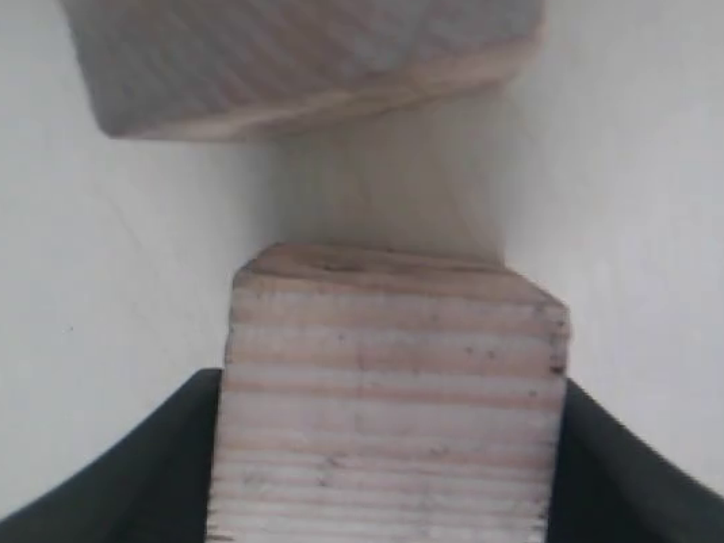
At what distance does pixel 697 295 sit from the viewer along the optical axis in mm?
139

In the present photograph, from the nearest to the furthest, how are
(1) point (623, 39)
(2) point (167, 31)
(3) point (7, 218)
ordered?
1. (2) point (167, 31)
2. (1) point (623, 39)
3. (3) point (7, 218)

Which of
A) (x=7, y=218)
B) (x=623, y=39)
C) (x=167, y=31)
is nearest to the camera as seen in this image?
(x=167, y=31)

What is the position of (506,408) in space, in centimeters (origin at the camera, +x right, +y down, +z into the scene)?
(2.0, 1.9, 9.5)

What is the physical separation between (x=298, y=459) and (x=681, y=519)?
0.161 ft

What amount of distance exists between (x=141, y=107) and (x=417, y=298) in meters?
0.043

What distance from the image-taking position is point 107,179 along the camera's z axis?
14.9cm

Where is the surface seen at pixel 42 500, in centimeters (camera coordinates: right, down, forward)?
(-3.6, 2.6, 7.9)

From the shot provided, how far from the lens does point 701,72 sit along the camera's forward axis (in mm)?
131

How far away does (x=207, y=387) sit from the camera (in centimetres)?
10.8

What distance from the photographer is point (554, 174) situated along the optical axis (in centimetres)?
13.8

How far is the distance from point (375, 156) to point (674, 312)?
0.071m

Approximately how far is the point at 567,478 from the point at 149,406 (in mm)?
98

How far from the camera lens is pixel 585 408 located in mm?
101

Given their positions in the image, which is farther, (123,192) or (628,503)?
(123,192)

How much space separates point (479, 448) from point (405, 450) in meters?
0.010

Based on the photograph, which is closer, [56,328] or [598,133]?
[598,133]

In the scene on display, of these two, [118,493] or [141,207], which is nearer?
[118,493]

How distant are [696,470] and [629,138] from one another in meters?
0.072

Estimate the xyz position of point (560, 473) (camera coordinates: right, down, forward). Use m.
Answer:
(0.029, 0.030, 0.101)

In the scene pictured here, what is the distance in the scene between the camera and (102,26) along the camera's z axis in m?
0.078

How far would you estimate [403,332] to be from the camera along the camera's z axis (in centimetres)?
9.4

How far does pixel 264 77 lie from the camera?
0.250 ft
